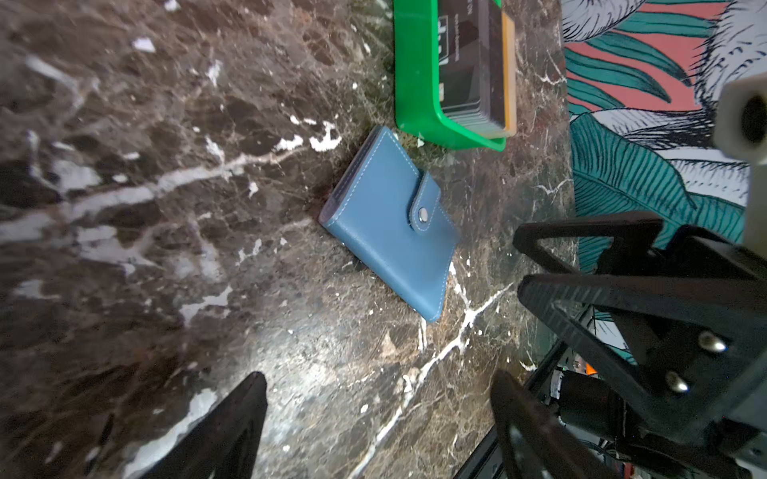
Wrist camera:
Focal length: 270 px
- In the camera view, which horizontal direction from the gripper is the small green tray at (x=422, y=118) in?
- right
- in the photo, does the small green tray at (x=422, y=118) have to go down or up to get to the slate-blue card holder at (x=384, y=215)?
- down
